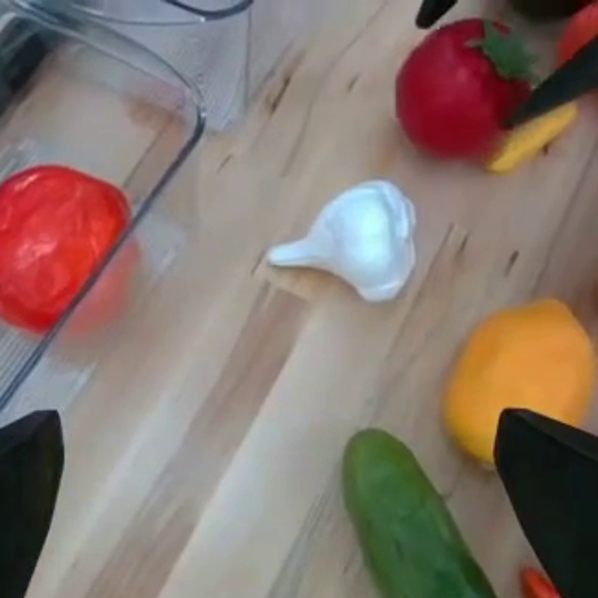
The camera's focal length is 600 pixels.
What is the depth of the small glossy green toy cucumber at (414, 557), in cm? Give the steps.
Physical span ≈ 4.0 cm
Opposite edges: (375, 578), (460, 535)
Apparent span = √((460 − 375)² + (578 − 535)²) = 95 px
Depth = focal length × physical span / apparent span = 600 × 4.0 / 95 = 25.3 cm
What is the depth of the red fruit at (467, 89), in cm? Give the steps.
Physical span ≈ 5.8 cm
Opposite edges: (411, 54), (507, 115)
Apparent span = √((507 − 411)² + (115 − 54)²) = 114 px
Depth = focal length × physical span / apparent span = 600 × 5.8 / 114 = 30.5 cm
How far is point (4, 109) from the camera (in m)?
0.36
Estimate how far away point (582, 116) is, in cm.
34.5
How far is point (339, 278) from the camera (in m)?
0.32
